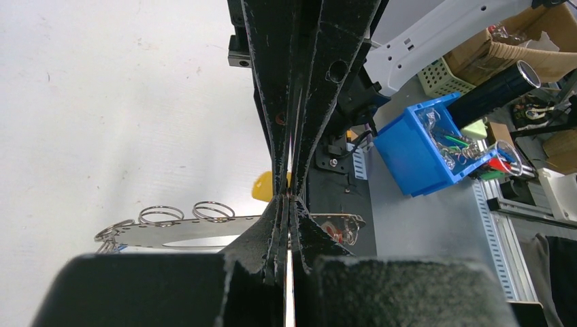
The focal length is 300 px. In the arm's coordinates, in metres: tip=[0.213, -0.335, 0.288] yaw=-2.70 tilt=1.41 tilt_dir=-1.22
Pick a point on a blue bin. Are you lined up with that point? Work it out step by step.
Blue bin: at (416, 153)
Spot straight below the gripper: (192, 276)
Gap right in the picture ≈ 0.342 m
Gap up in the picture ≈ 0.223 m
Picture right, in the arm's axes = (cos(yaw), sin(yaw)) = (cos(-2.70), sin(-2.70)) = (-0.904, -0.427)
Picture up, in the arm's axes = (-sin(yaw), cos(yaw)) = (0.427, -0.904)
Move = gap right · picture right + gap up · picture up = 0.342 · (-0.904, -0.427) + 0.223 · (0.427, -0.904) = (-0.214, -0.348) m
New position = tip + move = (0.213, -0.335) + (-0.214, -0.348) = (-0.001, -0.683) m
Length of the move = √((-0.214)² + (-0.348)²) = 0.409 m
Lined up (within 0.02 m)? 0.409 ≥ 0.02, so no
